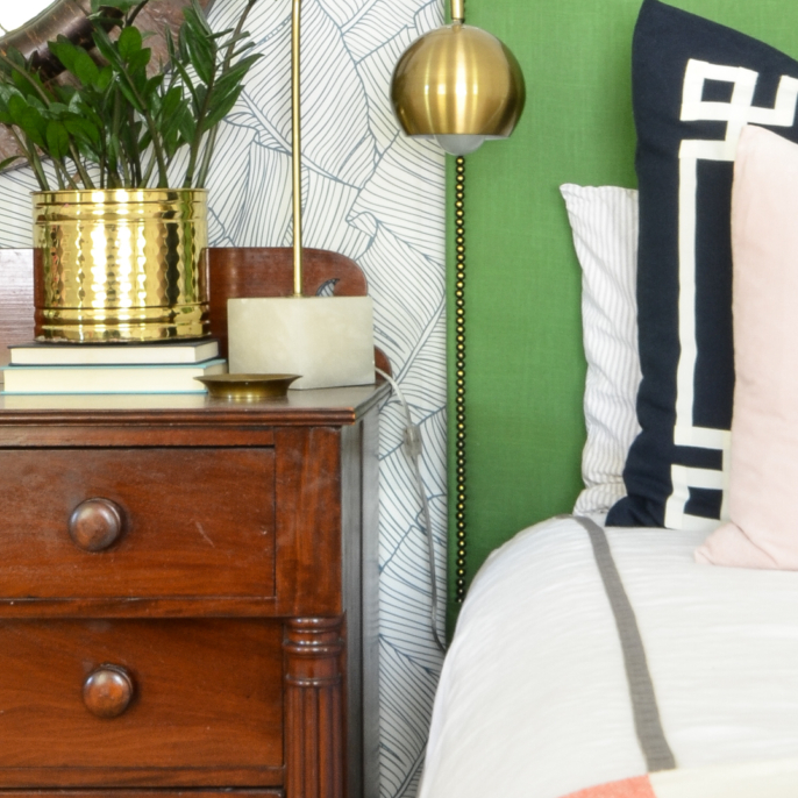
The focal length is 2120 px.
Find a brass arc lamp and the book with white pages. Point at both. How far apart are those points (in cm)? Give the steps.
Brass arc lamp: pixel (427, 107), depth ≈ 232.8 cm
Book with white pages: pixel (109, 377), depth ≈ 220.8 cm
Gap across the image ≈ 43.8 cm
Depth gap = 232.8 − 220.8 = 12.0 cm
Distance = √(gap across the image² + depth gap²) = √(43.8² + 12.0²) = 45.4 cm
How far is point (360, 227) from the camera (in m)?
2.577
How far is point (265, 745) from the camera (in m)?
2.092
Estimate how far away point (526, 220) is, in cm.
252.6
